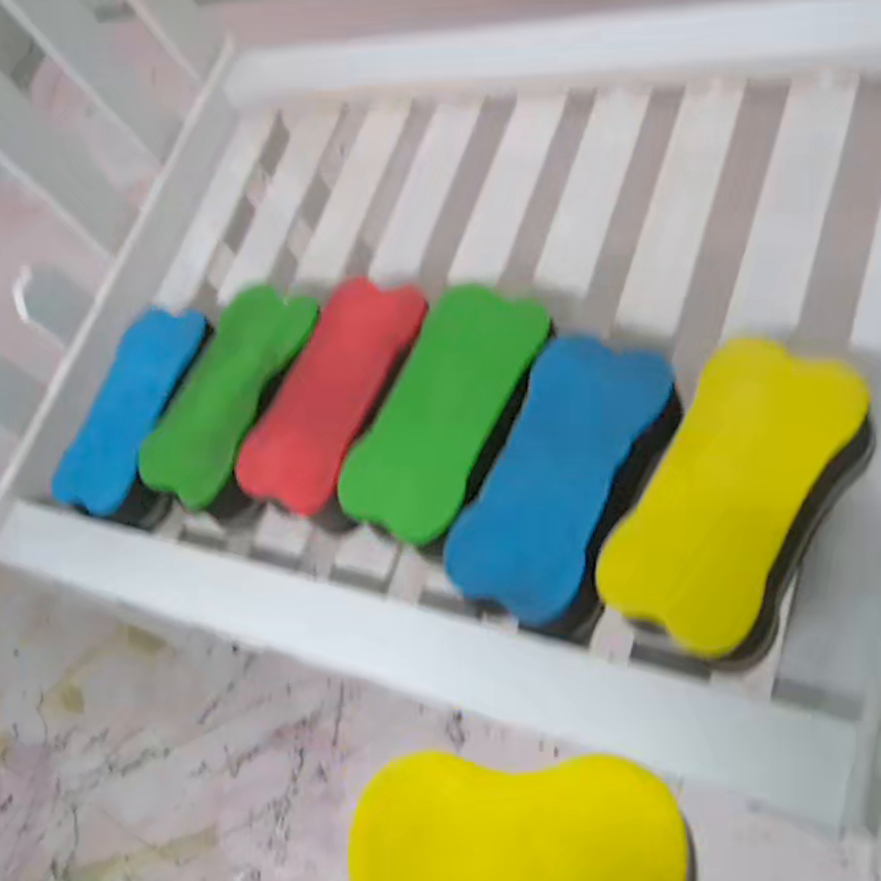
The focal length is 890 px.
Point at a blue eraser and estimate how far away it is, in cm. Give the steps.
Position in the image: (600, 394)
Endpoints: (503, 605), (622, 350)
Size in the image = √((622 - 503)² + (605 - 350)²) = 281 px
Actual size ≈ 6.7 cm
Distance from the camera = focal length × actual size / size in the image = 890 × 6.7 / 281 = 21.2 cm
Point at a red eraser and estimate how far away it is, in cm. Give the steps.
Position in the image: (292, 455)
Endpoints: (273, 500), (381, 288)
Size in the image = √((381 - 273)² + (500 - 288)²) = 238 px
Actual size ≈ 6.7 cm
Distance from the camera = focal length × actual size / size in the image = 890 × 6.7 / 238 = 25.1 cm
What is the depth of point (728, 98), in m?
0.27
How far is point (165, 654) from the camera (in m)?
0.44
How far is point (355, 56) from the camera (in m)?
0.33
